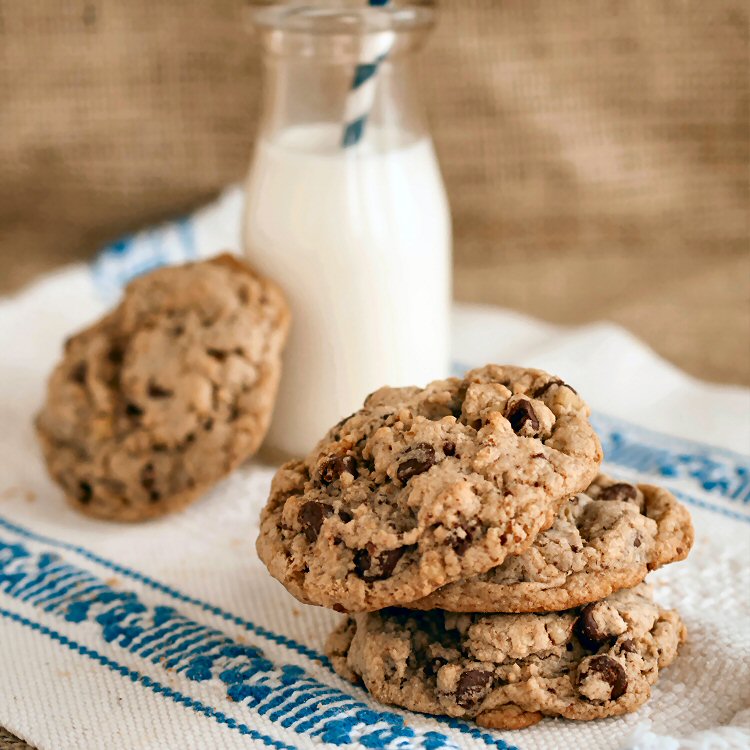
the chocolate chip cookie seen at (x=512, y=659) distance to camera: 417 mm
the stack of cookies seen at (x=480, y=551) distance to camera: 398 mm
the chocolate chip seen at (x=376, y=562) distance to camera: 405 mm
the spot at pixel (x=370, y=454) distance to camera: 429 mm
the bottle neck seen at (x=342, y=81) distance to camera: 546 mm
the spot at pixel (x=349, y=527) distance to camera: 413 mm
